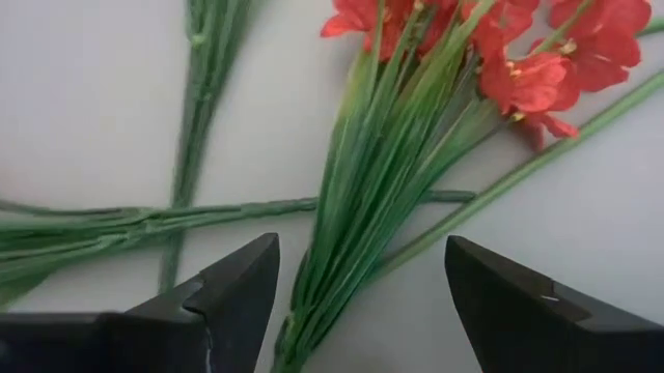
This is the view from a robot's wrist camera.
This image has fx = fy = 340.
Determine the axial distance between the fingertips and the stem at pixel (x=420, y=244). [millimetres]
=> 17 mm
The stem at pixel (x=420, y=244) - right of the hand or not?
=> yep
